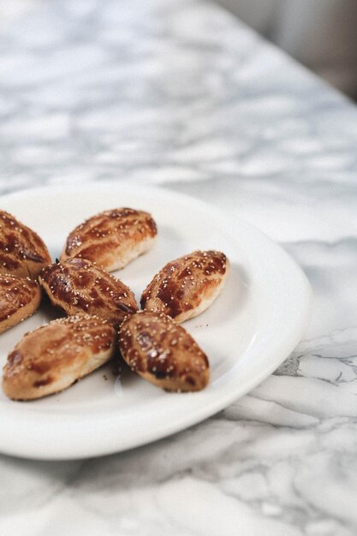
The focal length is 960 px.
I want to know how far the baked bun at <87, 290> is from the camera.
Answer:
68.2 cm
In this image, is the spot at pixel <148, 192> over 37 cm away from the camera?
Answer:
Yes
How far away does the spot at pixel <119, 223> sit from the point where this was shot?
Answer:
76.7 cm
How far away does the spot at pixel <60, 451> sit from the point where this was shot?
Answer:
57.6 cm
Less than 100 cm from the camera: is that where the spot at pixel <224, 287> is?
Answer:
Yes
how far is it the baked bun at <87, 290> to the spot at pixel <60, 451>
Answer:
14.2 cm
